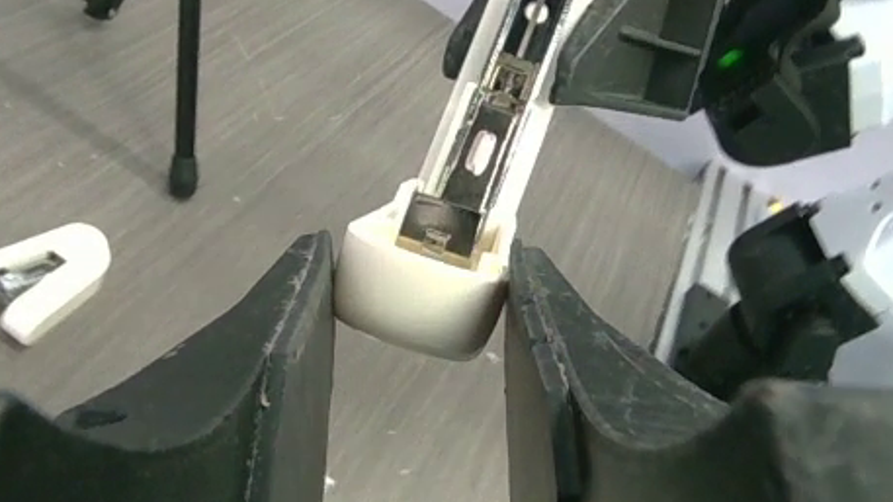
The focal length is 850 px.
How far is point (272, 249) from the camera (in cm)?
53.3
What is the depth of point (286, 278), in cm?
11.9
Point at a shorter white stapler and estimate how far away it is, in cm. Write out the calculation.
Location: (40, 274)
Endpoints: (1, 304), (96, 230)
Size in the image = sqrt((96 - 1)^2 + (304 - 230)^2) = 120 px
Real size: about 5.9 cm
Distance = focal length * real size / size in the image = 850 * 5.9 / 120 = 41.8 cm
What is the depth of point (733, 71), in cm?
39.5
